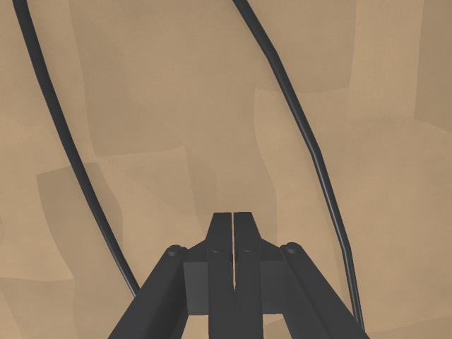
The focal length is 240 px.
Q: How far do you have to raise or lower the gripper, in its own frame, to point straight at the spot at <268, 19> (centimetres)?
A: up: 9.7 cm
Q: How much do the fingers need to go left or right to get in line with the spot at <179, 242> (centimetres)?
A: left: 2.9 cm
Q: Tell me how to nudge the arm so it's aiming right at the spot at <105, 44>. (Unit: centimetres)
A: left: 5.7 cm, then up: 8.7 cm
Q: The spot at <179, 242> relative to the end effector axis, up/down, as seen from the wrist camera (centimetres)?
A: down: 1.2 cm
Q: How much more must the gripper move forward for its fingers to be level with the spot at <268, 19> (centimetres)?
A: 1.2 cm
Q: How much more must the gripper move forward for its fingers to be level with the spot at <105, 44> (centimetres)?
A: 1.1 cm
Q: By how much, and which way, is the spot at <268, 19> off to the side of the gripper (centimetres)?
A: right: 1.5 cm
